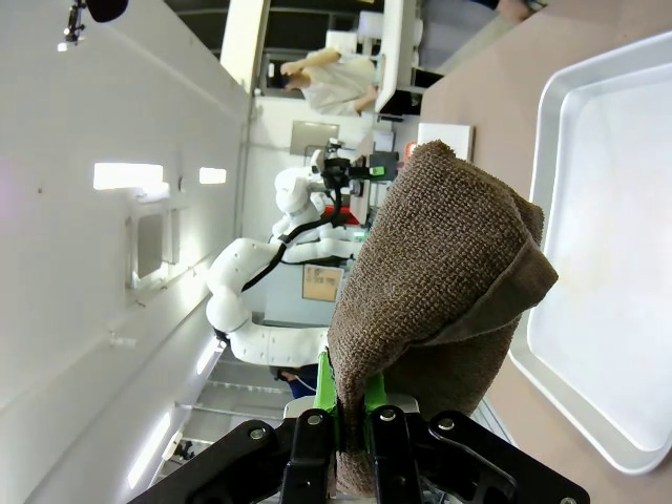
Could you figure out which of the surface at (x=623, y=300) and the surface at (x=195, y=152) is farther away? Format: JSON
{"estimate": "surface at (x=195, y=152)"}

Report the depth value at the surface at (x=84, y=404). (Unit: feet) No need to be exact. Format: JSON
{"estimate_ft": 7}

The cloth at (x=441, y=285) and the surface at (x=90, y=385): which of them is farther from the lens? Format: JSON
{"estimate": "surface at (x=90, y=385)"}

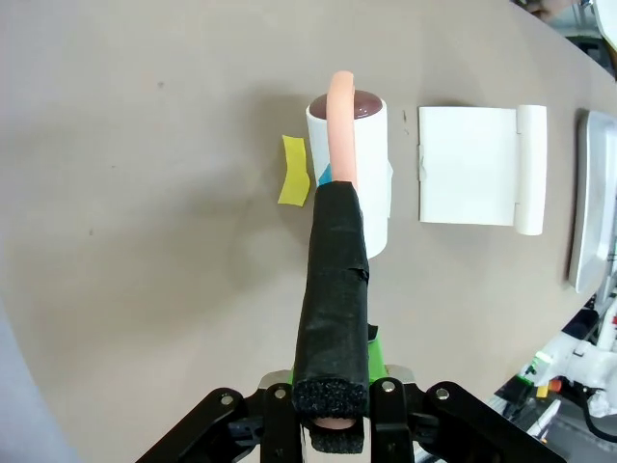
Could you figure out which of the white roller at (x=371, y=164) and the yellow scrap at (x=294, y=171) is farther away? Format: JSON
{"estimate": "yellow scrap"}

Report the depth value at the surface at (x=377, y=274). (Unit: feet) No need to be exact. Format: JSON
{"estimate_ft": 1}

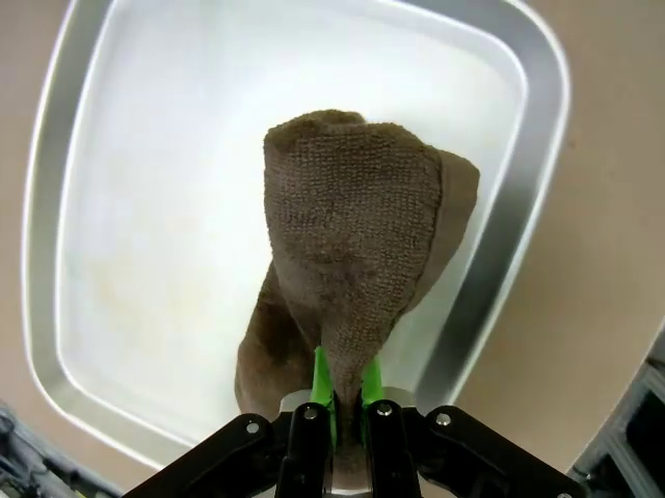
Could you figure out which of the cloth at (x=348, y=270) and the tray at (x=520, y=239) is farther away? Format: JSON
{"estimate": "tray"}

